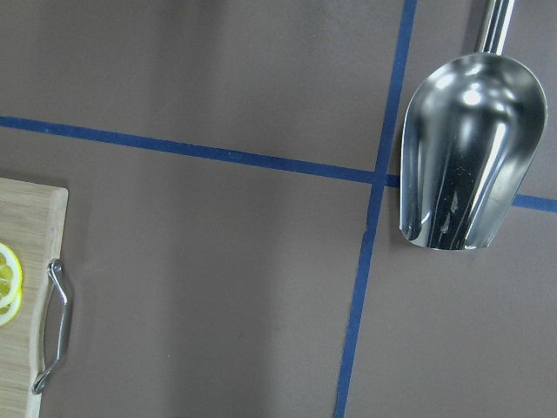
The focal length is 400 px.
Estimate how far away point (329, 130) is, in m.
0.332
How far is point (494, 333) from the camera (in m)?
0.330
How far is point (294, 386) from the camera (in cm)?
34.4
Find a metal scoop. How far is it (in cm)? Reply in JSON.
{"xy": [461, 148], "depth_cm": 30.4}
